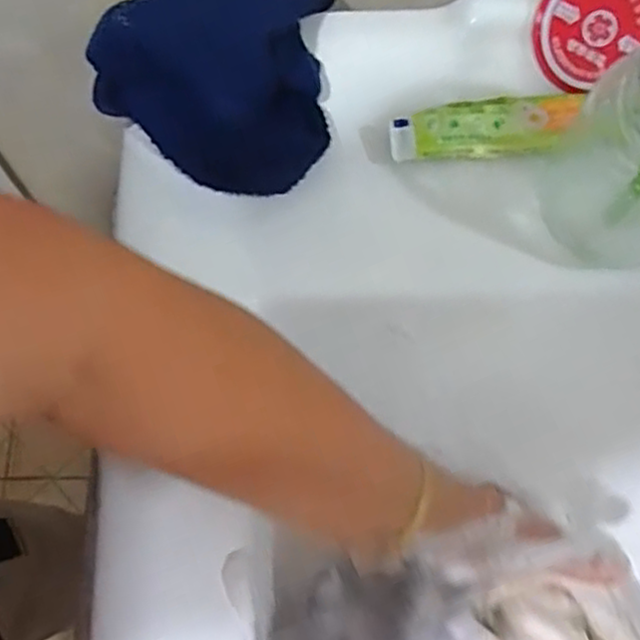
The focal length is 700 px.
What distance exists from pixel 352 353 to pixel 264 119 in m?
0.137

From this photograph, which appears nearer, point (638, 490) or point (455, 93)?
point (455, 93)

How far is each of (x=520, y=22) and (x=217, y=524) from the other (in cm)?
31.9

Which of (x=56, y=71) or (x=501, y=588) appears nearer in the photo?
(x=501, y=588)

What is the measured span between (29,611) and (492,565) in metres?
0.464

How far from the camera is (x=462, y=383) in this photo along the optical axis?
424mm

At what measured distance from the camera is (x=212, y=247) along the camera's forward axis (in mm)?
380

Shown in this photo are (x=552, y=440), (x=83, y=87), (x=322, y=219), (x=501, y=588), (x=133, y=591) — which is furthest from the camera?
(x=83, y=87)

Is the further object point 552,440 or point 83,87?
point 83,87

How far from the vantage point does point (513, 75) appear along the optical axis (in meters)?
0.404

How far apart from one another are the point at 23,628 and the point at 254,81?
19.77 inches

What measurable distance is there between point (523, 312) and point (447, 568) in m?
0.146

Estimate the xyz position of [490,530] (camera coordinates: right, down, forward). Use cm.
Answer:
(8.1, 9.9, 33.0)

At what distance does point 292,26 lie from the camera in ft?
1.279

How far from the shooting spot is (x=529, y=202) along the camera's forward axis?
0.389m

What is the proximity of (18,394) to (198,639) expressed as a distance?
14.8 centimetres

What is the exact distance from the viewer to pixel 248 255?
382 mm

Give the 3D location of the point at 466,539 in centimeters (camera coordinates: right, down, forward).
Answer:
(6.8, 10.2, 32.6)

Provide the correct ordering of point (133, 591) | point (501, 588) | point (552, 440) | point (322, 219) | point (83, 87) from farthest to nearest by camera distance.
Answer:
point (83, 87)
point (552, 440)
point (322, 219)
point (501, 588)
point (133, 591)

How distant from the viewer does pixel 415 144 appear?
39.2 centimetres

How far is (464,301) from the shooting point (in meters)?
0.386

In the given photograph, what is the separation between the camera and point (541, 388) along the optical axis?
0.428m

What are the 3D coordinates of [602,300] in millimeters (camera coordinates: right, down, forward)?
(156, -11, 383)
